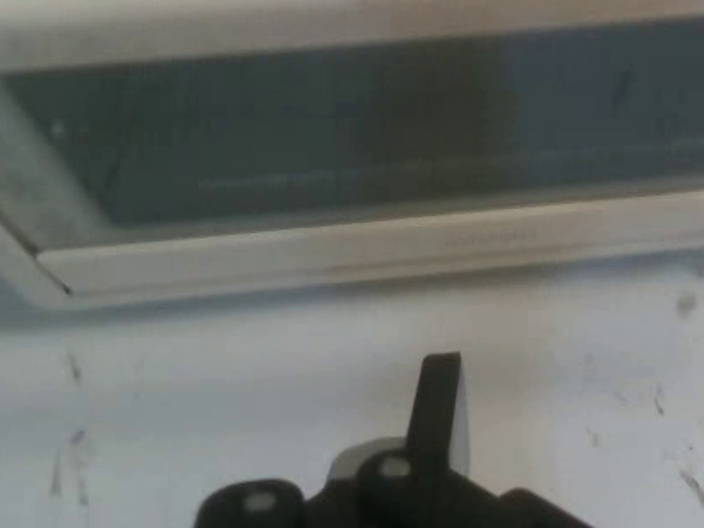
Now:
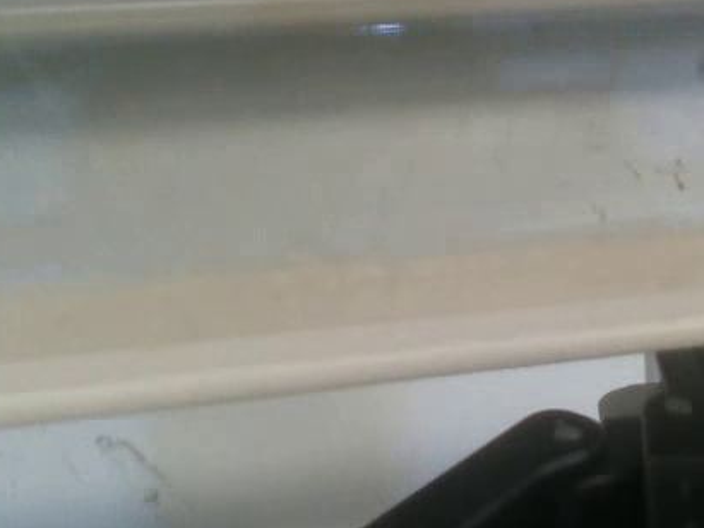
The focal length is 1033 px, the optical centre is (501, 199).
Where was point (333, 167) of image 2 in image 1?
[385, 398]
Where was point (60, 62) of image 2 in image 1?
[186, 318]
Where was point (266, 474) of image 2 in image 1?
out of view
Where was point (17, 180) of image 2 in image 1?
[152, 414]
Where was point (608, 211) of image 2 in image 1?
[601, 433]
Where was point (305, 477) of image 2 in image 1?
out of view
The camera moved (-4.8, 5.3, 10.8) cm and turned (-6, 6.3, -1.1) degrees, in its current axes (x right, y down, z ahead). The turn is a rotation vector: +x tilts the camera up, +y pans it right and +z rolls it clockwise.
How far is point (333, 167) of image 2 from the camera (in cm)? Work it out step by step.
Same point in image 1: (385, 398)
Lens distortion: small
With the camera's turn undone = (385, 398) rotated by (6, -6.3, 1.1) degrees = (268, 287)
Parallax in y = 287 − 167 = 120 px
Pixels from centre = 287 − 199 = 88 px
Depth = (focal length × move down − pixels from centre × move ahead) / parallax = (1033 × 5.3 − 88 × 10.8) / 120 = (5474.9 − 950.4) / 120 = 4524.5 / 120 = 37.7 cm
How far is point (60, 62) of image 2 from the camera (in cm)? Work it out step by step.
Same point in image 1: (186, 318)
Lens distortion: small
With the camera's turn undone = (186, 318) rotated by (6, -6.3, 1.1) degrees = (58, 204)
Parallax in y = 204 − 62 = 142 px
Pixels from centre = 204 − 199 = 5 px
Depth = (focal length × move down − pixels from centre × move ahead) / parallax = (1033 × 5.3 − 5 × 10.8) / 142 = (5474.9 − 54) / 142 = 5420.9 / 142 = 38.2 cm
